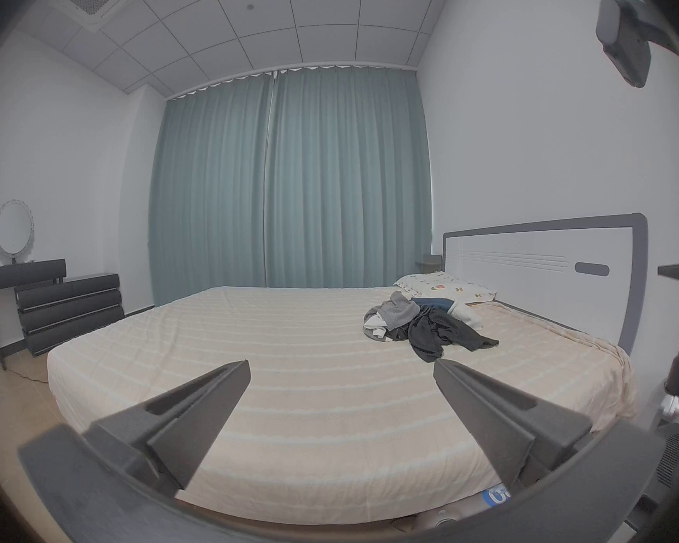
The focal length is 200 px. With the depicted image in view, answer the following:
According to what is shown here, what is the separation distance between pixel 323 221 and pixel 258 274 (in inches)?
33.30

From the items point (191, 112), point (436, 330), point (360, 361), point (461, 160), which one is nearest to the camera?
point (360, 361)

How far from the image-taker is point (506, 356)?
0.48 m

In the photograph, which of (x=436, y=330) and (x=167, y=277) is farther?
(x=167, y=277)

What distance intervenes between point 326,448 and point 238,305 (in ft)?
3.35

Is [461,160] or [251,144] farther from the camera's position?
[251,144]

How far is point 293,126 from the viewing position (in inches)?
70.33

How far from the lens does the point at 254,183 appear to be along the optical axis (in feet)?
6.11

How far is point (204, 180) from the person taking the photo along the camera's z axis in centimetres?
185.4

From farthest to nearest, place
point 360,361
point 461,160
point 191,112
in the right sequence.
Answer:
point 191,112
point 461,160
point 360,361

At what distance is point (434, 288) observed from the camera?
3.653ft

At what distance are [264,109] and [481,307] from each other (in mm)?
2689

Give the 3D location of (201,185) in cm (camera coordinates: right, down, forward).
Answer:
(-154.0, -95.0, 186.1)

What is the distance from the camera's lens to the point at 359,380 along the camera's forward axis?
47.6 centimetres

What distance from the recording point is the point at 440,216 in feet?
5.65

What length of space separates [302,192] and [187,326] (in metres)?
1.56

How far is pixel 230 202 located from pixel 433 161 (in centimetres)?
212.9

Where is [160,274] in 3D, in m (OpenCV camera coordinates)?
(-2.223, 0.059, 1.991)

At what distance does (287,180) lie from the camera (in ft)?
6.12

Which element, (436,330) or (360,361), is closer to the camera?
(360,361)

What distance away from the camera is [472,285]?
3.575 ft

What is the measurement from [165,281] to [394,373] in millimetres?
2753

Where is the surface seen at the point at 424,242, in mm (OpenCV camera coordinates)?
(873, -296, 1958)
